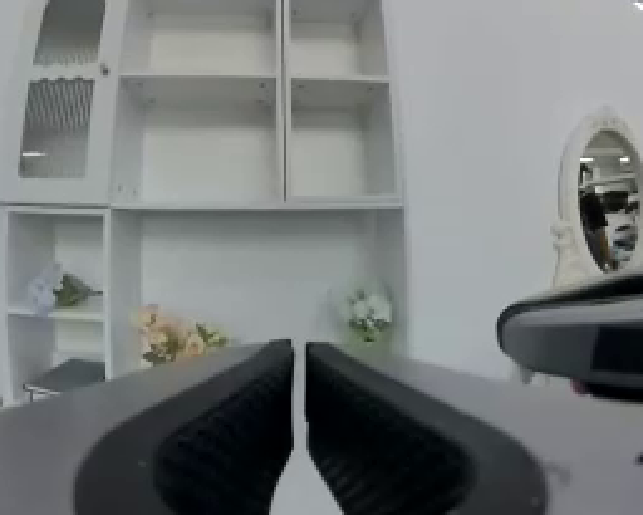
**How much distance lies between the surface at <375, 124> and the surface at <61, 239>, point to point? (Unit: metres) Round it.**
About 0.98 m, straight-line.

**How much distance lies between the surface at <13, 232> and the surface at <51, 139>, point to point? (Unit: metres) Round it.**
About 0.25 m, straight-line.

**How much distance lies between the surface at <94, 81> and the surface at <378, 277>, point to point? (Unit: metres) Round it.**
About 0.91 m, straight-line.

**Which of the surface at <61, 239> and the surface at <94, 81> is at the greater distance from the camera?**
the surface at <61, 239>

